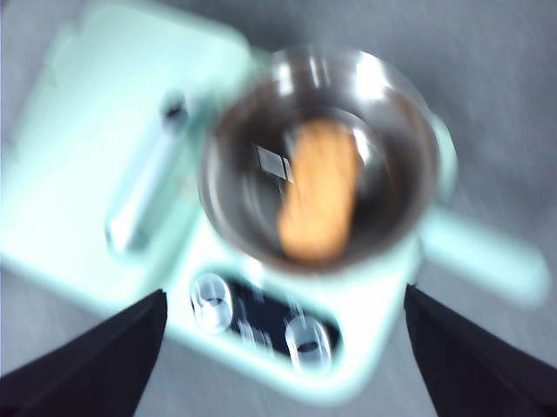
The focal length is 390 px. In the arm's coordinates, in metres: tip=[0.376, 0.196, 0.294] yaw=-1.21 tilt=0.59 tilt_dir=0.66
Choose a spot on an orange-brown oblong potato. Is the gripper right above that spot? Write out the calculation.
Orange-brown oblong potato: at (319, 192)
Going straight down, the gripper lands at: (333, 289)
Gap right in the picture ≈ -0.003 m
Gap up in the picture ≈ 0.063 m
Picture right, in the arm's axes = (cos(yaw), sin(yaw)) = (cos(-1.21), sin(-1.21)) = (0.353, -0.936)
Picture up, in the arm's axes = (-sin(yaw), cos(yaw)) = (0.936, 0.353)
Move = gap right · picture right + gap up · picture up = -0.003 · (0.353, -0.936) + 0.063 · (0.936, 0.353) = (0.058, 0.025) m
Target = tip + move = (0.376, 0.196) + (0.058, 0.025) = (0.434, 0.221) m
Distance to move = √(0.058² + 0.025²) = 0.063 m
Lined up (within 0.02 m)? 0.063 ≥ 0.02, so no
